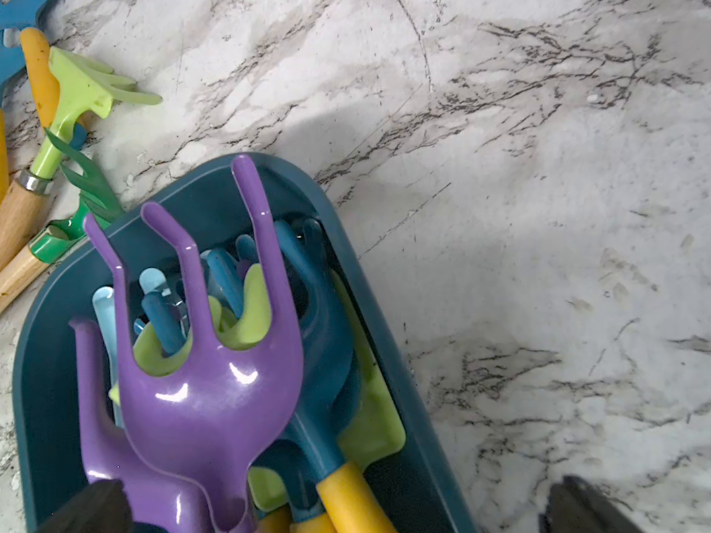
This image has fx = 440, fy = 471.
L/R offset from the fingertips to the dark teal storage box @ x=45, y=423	13.0 cm left.
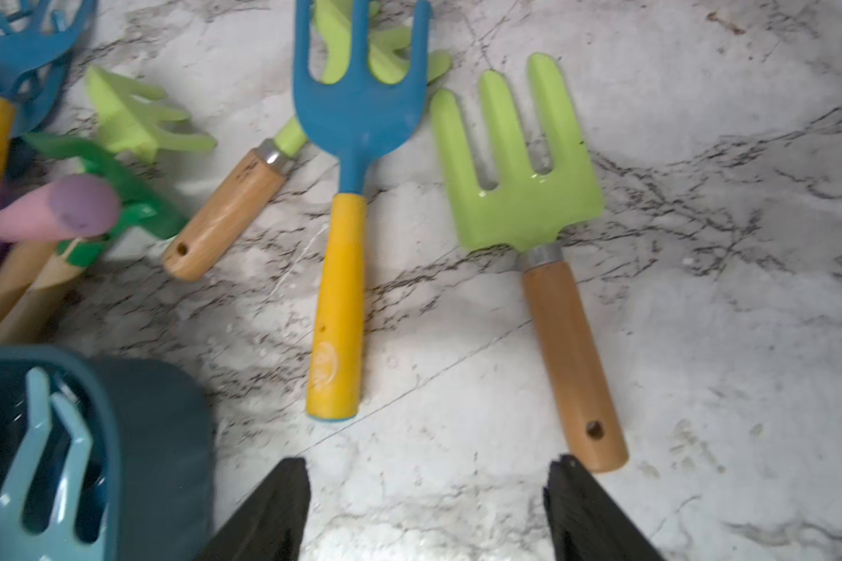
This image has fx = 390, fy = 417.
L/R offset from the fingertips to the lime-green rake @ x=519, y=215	4.4 cm right.
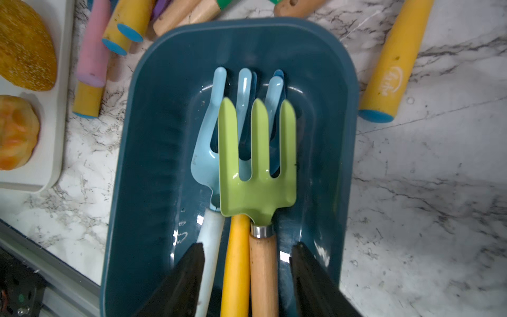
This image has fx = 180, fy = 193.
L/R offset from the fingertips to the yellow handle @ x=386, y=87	10.3 cm right.
